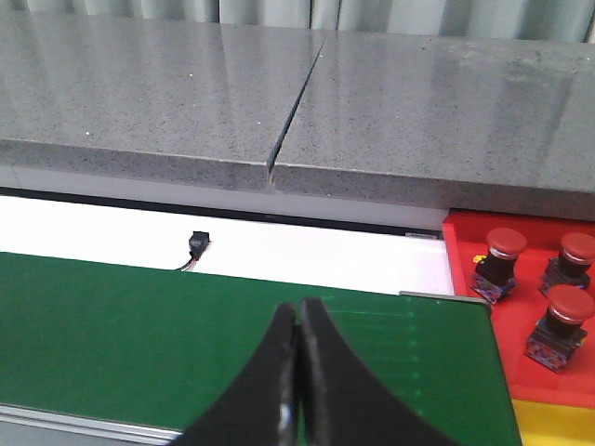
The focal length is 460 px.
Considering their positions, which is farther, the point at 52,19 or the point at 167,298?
the point at 52,19

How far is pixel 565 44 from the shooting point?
0.969 m

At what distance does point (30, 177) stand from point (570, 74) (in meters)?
0.887

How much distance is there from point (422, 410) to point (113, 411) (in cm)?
21.5

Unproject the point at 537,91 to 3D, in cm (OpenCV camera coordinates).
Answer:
(39.0, -19.4, 74.0)

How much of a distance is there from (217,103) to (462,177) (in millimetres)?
370

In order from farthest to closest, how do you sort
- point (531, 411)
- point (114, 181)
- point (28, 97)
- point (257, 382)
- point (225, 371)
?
point (28, 97) → point (114, 181) → point (531, 411) → point (225, 371) → point (257, 382)

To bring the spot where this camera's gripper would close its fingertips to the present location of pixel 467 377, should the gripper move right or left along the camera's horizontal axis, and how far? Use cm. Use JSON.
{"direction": "right", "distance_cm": 12.6}

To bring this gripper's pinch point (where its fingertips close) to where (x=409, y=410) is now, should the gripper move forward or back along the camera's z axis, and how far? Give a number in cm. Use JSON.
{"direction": "back", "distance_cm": 4.8}

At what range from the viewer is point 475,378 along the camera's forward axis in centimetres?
34.3

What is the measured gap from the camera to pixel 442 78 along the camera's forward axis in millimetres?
788

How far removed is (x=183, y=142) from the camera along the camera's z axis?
582 mm

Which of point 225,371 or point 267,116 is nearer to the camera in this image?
point 225,371

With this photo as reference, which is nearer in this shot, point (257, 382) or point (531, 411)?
point (257, 382)

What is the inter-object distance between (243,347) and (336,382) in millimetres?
301

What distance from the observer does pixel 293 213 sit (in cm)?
60.4

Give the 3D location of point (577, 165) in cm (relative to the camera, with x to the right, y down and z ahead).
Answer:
(33.4, -5.5, 54.5)

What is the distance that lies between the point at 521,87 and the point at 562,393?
54.1cm

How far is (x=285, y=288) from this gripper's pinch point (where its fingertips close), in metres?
0.298

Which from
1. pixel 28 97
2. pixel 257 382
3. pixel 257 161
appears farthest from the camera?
pixel 28 97

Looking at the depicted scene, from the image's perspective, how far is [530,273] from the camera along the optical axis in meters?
0.526

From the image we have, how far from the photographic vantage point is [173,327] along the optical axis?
0.378 m

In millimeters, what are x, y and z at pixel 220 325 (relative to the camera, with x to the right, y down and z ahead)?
(-61, 94, 379)

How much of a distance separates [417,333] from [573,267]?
0.651ft

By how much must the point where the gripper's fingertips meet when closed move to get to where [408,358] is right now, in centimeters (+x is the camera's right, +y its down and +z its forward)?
(8.5, 8.1, 24.0)

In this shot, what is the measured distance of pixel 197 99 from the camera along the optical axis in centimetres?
69.6

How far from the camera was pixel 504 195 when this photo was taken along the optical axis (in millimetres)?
519
